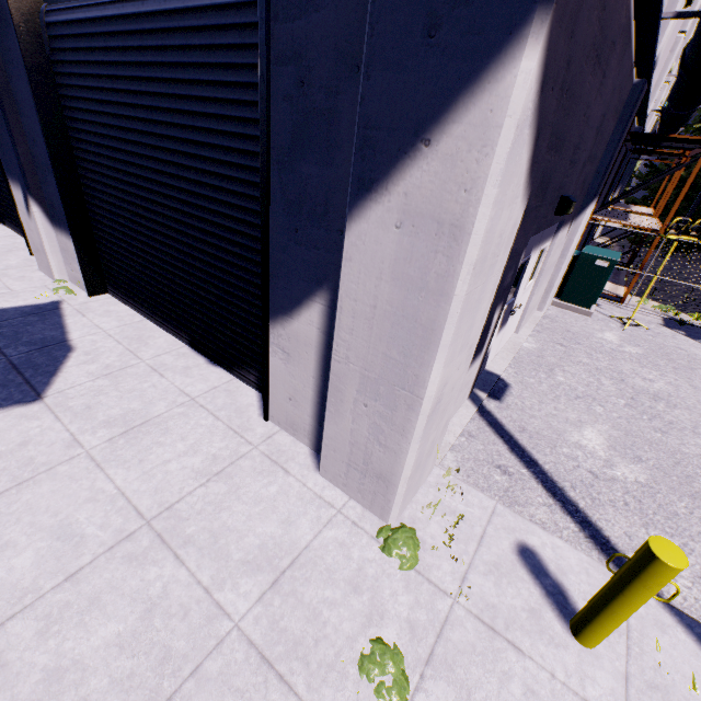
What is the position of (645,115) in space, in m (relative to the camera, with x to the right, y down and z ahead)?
(8.86, -7.05, 10.52)

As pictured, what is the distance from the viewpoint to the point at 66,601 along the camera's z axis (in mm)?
2629

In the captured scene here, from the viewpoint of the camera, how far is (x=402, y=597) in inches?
115

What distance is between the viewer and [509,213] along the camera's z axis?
2348 mm

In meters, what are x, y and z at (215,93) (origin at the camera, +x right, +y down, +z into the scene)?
(-1.35, -2.56, 3.49)

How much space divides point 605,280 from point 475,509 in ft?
27.6

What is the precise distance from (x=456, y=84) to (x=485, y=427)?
4.39m

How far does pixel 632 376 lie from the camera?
276 inches

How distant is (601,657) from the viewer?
2.73 meters

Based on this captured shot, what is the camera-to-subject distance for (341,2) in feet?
7.27

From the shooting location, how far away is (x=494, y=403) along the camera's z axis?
223 inches

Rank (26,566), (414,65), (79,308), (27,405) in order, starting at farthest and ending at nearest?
(79,308)
(27,405)
(26,566)
(414,65)

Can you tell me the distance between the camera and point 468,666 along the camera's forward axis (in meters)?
2.59

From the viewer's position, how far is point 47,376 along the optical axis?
15.5 ft

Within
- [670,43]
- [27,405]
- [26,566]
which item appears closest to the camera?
[26,566]

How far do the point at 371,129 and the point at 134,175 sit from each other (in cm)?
434

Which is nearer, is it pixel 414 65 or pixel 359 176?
pixel 414 65

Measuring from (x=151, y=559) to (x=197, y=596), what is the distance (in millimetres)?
539

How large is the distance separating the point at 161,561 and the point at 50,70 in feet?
22.8

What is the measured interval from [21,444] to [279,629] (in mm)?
3389

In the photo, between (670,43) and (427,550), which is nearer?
(427,550)

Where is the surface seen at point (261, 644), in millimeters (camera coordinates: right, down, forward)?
(-650, 2140, 2551)

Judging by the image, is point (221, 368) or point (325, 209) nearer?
point (325, 209)
